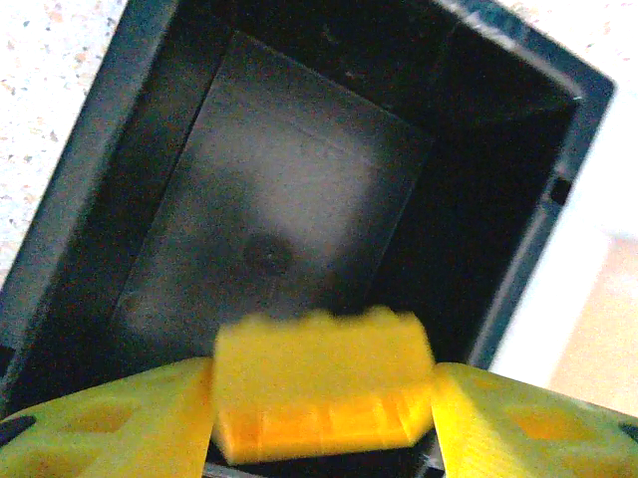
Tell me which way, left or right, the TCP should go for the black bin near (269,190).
left
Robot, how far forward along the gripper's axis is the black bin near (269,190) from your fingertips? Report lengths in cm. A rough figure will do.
9 cm
